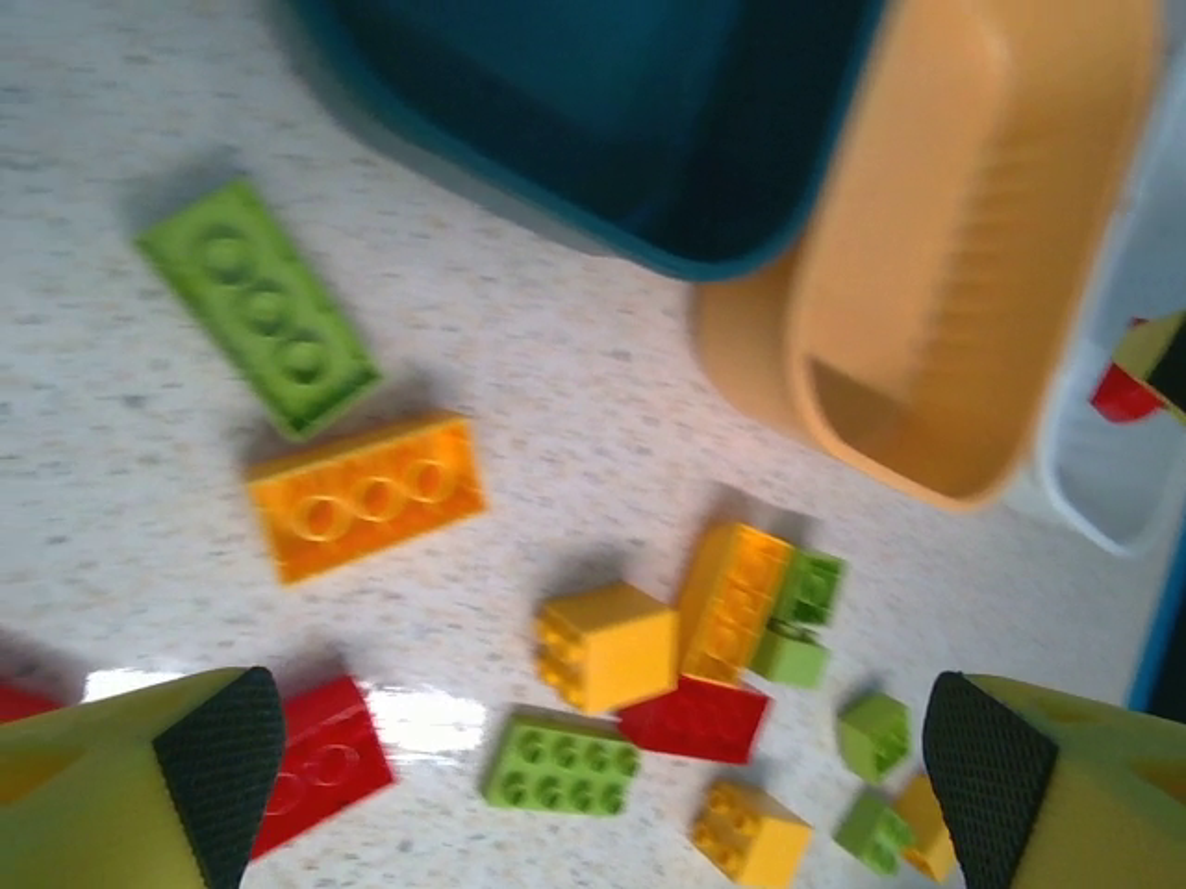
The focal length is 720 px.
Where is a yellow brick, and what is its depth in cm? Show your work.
Pixel: (755, 841)
Opposite edges: (699, 815), (801, 860)
Apparent size = √((801 - 699)² + (860 - 815)²) = 111 px
Actual size ≈ 5.0 cm
Depth = focal length · actual size / apparent size = 720 · 5.0 / 111 = 32.4 cm
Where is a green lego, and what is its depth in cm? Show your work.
Pixel: (225, 254)
Opposite edges: (189, 208), (340, 414)
Apparent size = √((340 - 189)² + (414 - 208)²) = 255 px
Actual size ≈ 6.4 cm
Depth = focal length · actual size / apparent size = 720 · 6.4 / 255 = 18.1 cm
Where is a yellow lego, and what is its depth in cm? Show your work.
Pixel: (606, 639)
Opposite edges: (541, 651), (676, 645)
Apparent size = √((676 - 541)² + (651 - 645)²) = 135 px
Actual size ≈ 4.9 cm
Depth = focal length · actual size / apparent size = 720 · 4.9 / 135 = 26.1 cm
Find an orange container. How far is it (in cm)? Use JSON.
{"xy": [899, 343], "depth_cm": 34.7}
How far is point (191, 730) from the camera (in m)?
0.074
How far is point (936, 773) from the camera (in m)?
0.090
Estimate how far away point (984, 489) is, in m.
0.299
